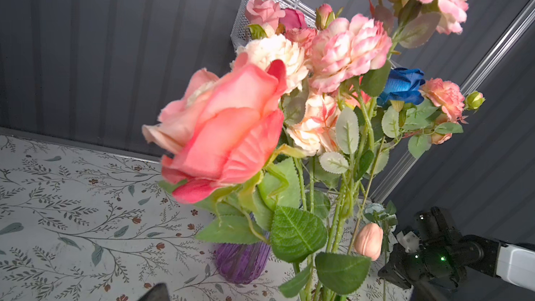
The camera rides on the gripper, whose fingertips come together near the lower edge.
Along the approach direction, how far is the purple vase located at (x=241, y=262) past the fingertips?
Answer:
Approx. 26.8cm.
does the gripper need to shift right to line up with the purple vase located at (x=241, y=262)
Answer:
No.
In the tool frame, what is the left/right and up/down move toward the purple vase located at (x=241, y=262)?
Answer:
Left: 8.8cm and down: 28.7cm.
